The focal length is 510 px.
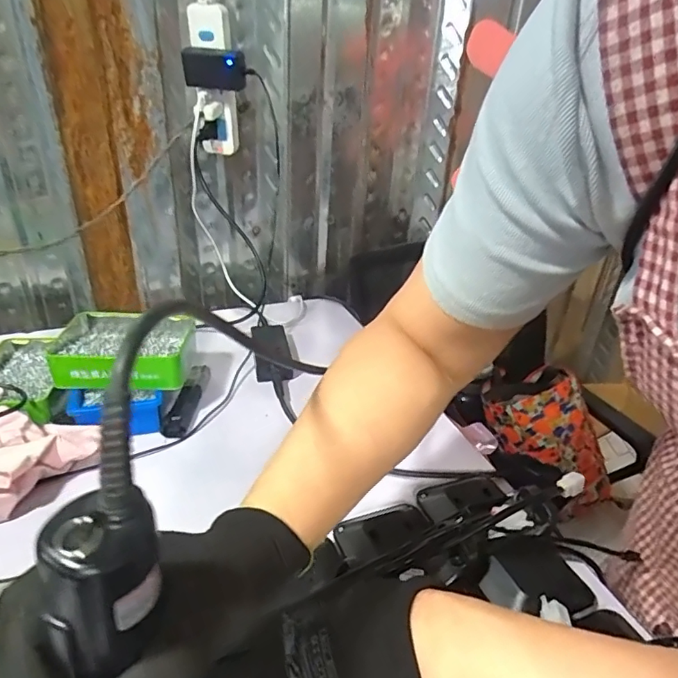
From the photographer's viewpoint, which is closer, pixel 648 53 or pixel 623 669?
pixel 648 53

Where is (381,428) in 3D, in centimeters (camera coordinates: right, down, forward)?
(2.8, 5.9, 33.3)

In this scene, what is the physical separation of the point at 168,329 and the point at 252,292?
0.38 meters

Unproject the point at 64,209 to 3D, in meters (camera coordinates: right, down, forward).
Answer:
(-0.433, -0.204, 0.797)

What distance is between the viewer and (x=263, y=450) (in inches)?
25.01

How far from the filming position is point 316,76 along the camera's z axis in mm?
832

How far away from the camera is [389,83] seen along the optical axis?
929 mm

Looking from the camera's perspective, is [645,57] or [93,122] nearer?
[645,57]

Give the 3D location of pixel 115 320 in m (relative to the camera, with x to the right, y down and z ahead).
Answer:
(-0.303, -0.025, 0.685)

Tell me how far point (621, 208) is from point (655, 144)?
3.5 cm

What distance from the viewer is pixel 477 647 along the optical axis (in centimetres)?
25.4

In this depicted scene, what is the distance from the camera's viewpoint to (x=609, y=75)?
213 millimetres

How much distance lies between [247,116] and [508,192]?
71.9cm

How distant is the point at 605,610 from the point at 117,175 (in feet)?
2.79

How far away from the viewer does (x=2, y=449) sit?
48.9 centimetres

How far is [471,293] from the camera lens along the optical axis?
31.5 cm

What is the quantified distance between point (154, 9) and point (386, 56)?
0.39m

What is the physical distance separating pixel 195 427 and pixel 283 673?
36.0cm

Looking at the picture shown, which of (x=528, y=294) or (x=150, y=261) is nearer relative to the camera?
(x=528, y=294)

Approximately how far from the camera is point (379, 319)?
1.318ft

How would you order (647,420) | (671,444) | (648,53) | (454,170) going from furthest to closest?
(647,420), (454,170), (671,444), (648,53)

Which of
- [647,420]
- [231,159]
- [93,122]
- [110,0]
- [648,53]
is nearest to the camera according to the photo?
[648,53]

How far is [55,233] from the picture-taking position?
2.736 ft
